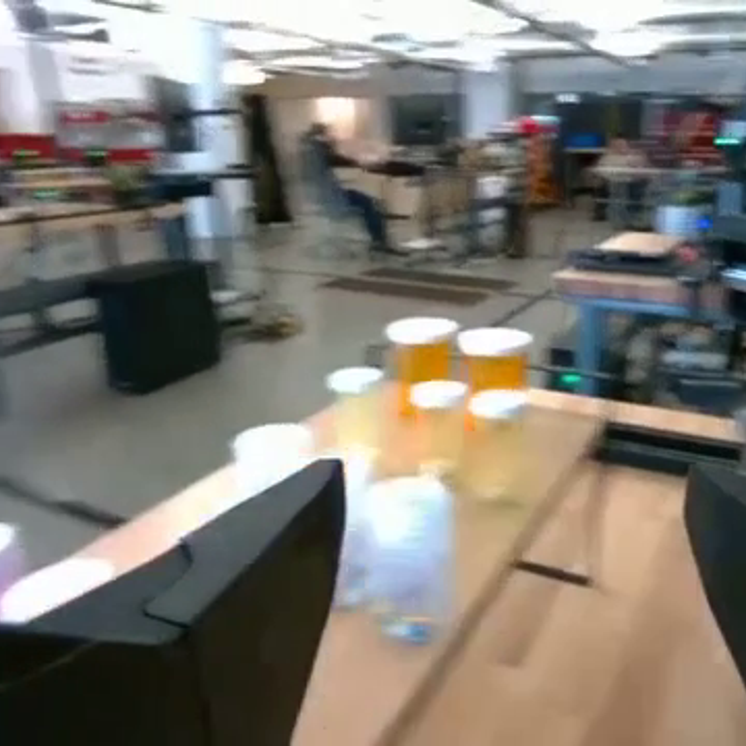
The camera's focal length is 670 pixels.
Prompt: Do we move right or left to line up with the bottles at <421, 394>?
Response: left

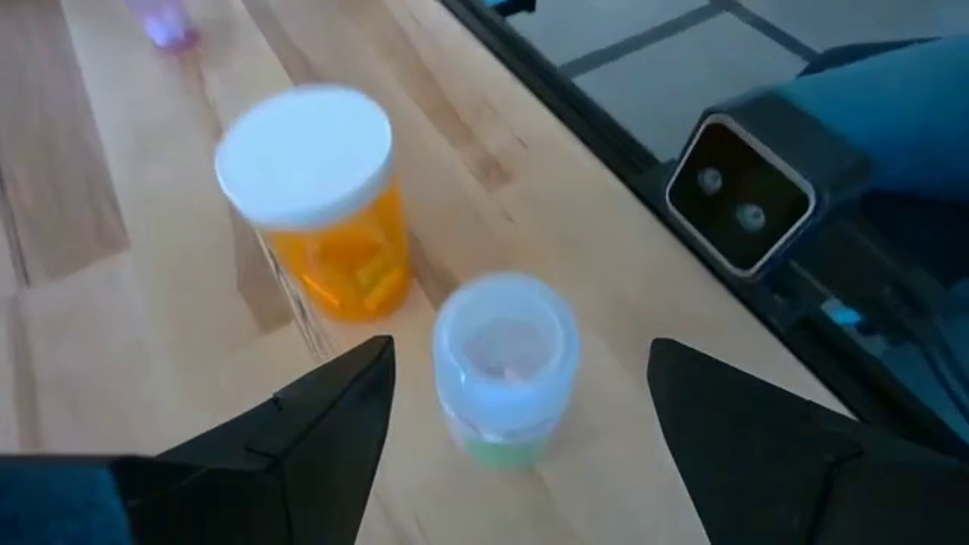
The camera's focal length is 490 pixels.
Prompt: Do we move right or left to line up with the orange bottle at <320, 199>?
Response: left

